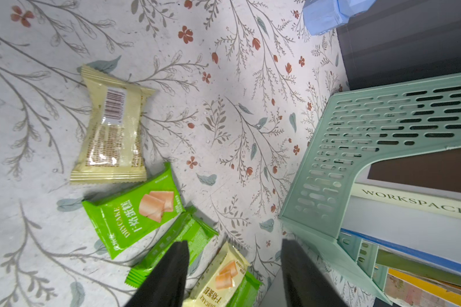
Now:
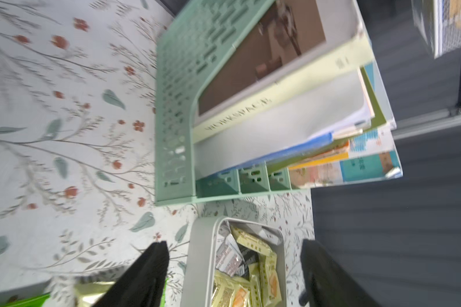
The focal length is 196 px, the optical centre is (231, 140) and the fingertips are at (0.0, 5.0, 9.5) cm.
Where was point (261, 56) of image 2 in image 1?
out of view
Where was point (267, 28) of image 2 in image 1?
out of view
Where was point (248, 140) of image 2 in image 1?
[396, 224]
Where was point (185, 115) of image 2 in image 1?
[349, 168]
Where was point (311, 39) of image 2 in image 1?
out of view
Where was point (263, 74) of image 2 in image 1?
out of view
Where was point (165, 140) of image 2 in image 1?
[311, 173]
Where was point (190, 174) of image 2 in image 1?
[338, 219]
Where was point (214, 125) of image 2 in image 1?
[375, 193]
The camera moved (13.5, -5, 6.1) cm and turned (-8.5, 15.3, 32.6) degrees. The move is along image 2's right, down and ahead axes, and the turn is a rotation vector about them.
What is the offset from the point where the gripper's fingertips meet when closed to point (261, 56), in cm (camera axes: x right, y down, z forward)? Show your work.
In image 1: out of view, so can't triangulate
Depth by eye ≈ 18.0 cm
Right of the camera ≈ 2.7 cm
Down from the camera ≈ -7.2 cm
From the fingertips = (right, down, depth) − fingertips = (2.7, -7.2, 18.0) − (0.0, 5.0, 9.5) = (2.7, -12.2, 8.5) cm
Between the fingers? no
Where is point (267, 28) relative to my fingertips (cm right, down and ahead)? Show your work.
In image 1: out of view, so can't triangulate
Depth by eye ≈ 18.0 cm
Right of the camera ≈ 3.3 cm
Down from the camera ≈ -9.6 cm
From the fingertips = (right, down, depth) − fingertips = (3.3, -9.6, 18.0) − (0.0, 5.0, 9.5) = (3.3, -14.6, 8.5) cm
Between the fingers? no
